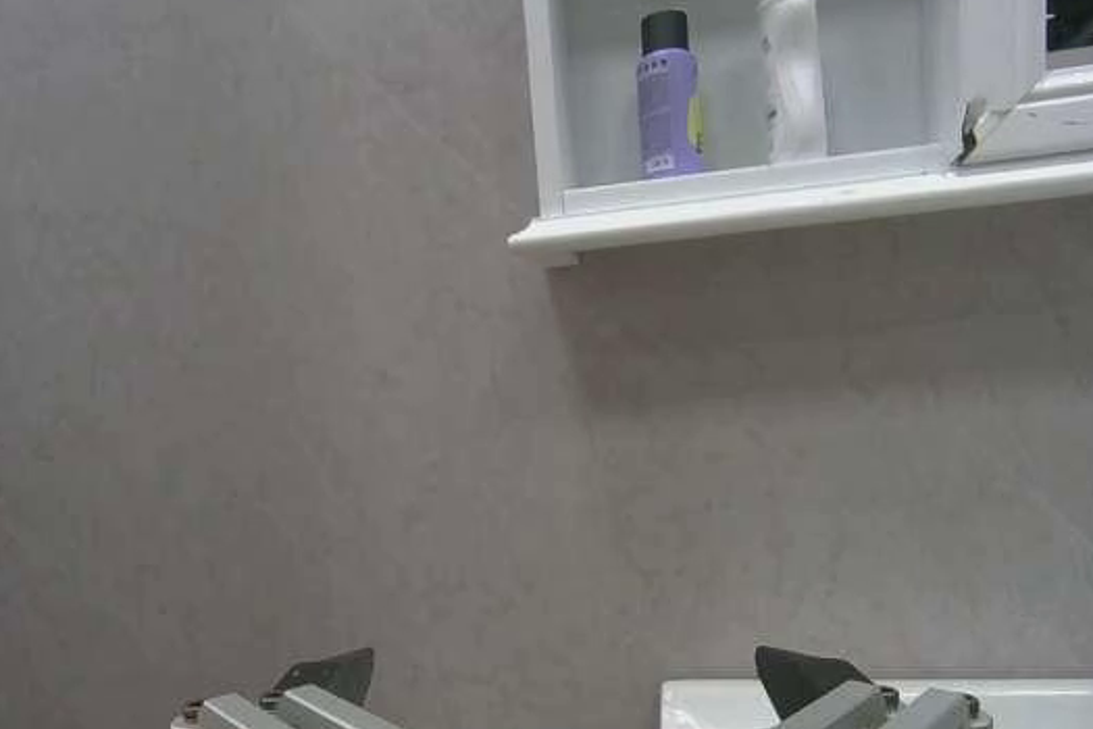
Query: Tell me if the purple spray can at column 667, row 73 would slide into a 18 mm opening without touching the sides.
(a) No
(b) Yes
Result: (a)
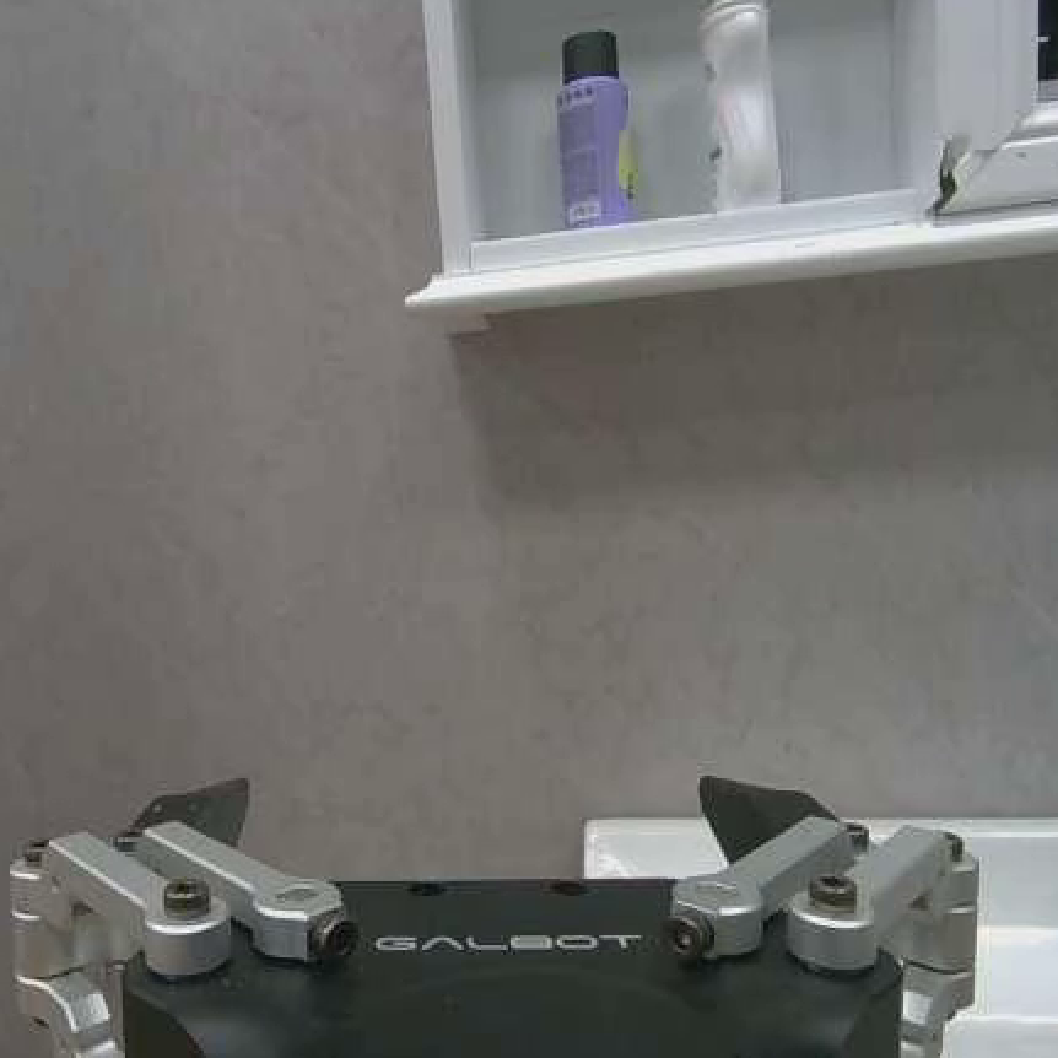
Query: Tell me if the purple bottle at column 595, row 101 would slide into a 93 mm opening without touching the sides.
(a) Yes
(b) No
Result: (a)
